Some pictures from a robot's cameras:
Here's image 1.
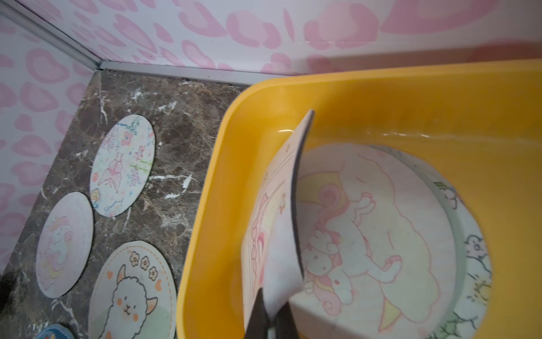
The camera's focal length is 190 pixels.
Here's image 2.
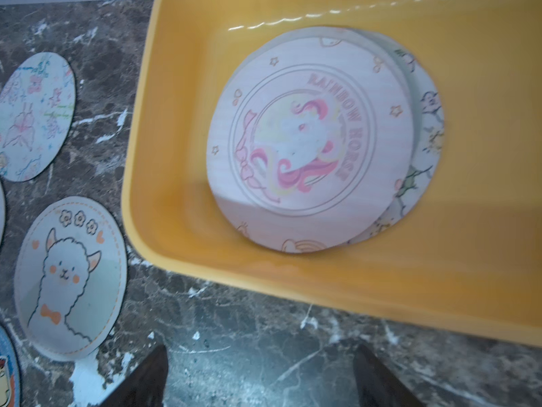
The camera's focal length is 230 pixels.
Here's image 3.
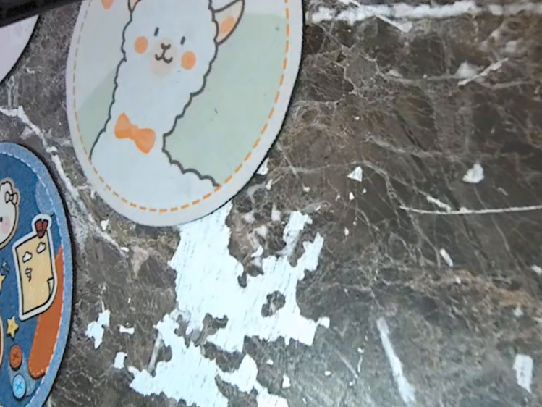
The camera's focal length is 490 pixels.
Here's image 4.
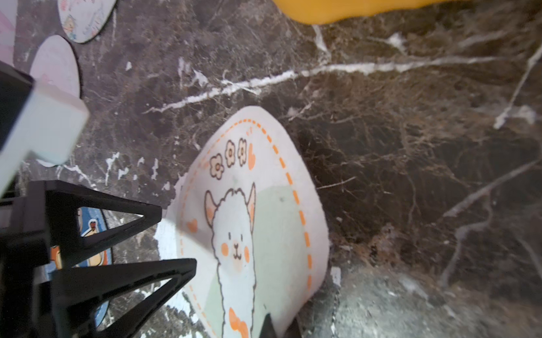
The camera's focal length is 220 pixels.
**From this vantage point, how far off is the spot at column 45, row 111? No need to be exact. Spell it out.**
Ten centimetres.

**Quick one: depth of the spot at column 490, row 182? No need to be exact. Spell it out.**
Eleven centimetres.

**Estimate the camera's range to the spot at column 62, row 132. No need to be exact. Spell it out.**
Ten centimetres.

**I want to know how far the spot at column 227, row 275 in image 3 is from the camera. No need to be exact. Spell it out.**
Twenty-six centimetres.

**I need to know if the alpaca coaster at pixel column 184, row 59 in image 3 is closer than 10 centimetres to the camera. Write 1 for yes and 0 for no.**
0

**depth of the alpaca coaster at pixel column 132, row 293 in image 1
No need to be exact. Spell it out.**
Twenty-eight centimetres.

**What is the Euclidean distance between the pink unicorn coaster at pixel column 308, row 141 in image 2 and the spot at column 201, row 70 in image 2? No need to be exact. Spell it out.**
Thirteen centimetres.

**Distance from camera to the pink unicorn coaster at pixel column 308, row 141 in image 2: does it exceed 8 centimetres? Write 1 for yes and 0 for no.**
1

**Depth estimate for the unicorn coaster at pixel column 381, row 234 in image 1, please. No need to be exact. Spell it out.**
Seventeen centimetres.

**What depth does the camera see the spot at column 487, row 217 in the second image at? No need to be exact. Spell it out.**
Eighteen centimetres.

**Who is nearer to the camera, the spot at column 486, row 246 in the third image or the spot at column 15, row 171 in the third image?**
The spot at column 486, row 246 in the third image.

